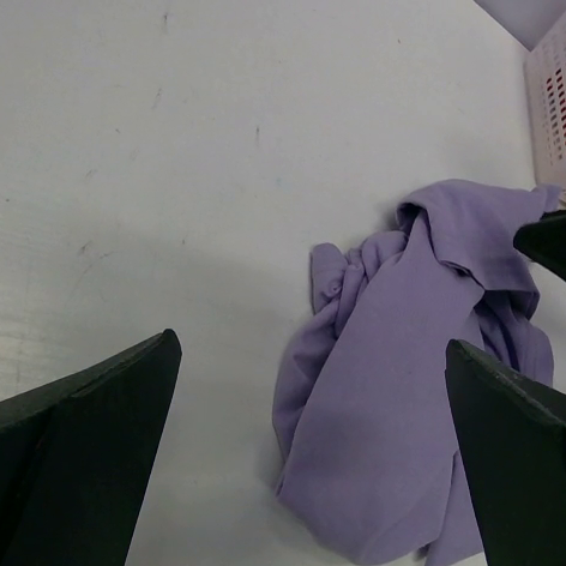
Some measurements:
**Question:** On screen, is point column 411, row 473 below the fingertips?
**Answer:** Yes

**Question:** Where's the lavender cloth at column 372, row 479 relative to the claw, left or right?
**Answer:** Right

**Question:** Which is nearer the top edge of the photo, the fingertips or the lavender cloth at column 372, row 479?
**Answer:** The fingertips

